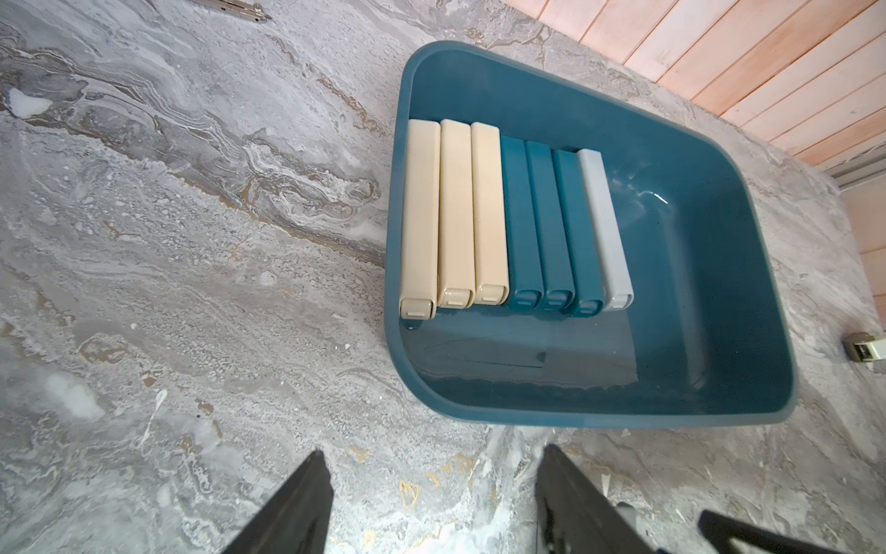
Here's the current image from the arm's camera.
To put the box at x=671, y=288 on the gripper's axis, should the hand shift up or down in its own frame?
Down
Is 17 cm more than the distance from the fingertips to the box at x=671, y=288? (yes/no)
No
